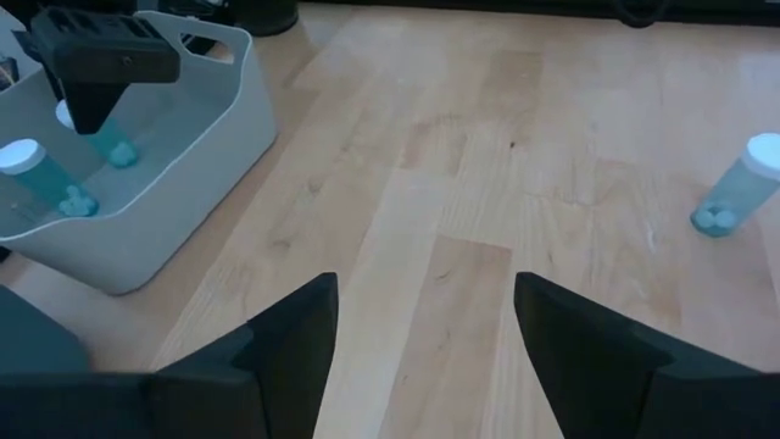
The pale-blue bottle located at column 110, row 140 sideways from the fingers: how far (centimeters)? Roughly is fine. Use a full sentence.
In the left-right direction, the pale-blue bottle located at column 110, row 140 is displaced from the claw by 24 centimeters to the left.
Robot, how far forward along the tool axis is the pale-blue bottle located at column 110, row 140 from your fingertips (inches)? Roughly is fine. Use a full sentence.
The pale-blue bottle located at column 110, row 140 lies ahead of the gripper tips, along the gripper axis, by 9 inches.
